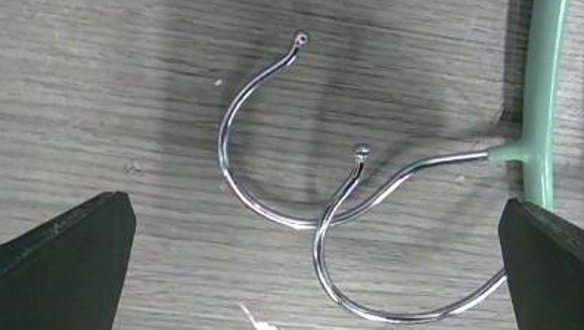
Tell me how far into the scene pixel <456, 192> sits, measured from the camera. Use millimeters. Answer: 180 millimeters
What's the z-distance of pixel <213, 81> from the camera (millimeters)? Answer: 165 millimeters
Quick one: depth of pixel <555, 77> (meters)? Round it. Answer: 0.16 meters
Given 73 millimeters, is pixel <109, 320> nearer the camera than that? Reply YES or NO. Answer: NO
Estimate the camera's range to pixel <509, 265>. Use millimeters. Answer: 142 millimeters
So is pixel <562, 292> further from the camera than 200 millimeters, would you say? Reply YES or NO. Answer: NO
